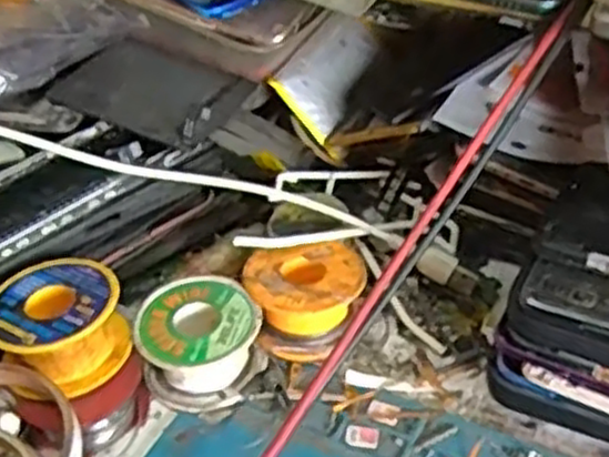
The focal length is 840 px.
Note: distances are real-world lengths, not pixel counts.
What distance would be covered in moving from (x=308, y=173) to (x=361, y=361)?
0.332 feet

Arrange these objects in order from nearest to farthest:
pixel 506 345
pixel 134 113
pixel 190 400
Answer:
pixel 506 345 < pixel 190 400 < pixel 134 113

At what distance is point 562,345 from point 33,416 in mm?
205

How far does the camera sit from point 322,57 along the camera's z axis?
46.0cm

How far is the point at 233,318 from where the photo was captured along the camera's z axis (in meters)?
0.355

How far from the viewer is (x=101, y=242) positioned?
38.8cm

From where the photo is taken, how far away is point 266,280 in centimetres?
36.6

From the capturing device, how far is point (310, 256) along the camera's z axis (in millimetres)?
382

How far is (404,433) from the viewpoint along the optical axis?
0.340m

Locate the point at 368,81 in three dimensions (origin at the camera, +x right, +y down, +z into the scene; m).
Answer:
(0.036, -0.082, 0.473)

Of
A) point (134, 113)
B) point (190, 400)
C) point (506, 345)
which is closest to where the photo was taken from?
point (506, 345)

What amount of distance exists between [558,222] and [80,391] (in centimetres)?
19.9

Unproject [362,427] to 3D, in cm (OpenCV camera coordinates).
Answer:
(2.3, 8.1, 34.2)

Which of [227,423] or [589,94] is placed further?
[589,94]

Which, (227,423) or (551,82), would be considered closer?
(227,423)

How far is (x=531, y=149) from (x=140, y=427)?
0.687 ft

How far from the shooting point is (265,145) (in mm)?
414

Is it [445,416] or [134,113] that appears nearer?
[445,416]

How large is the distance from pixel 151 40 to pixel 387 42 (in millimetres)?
140

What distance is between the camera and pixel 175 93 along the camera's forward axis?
1.368ft

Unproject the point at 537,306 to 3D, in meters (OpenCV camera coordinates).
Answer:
(0.083, 0.028, 0.303)

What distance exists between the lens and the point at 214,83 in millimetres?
424

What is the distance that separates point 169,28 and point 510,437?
261mm
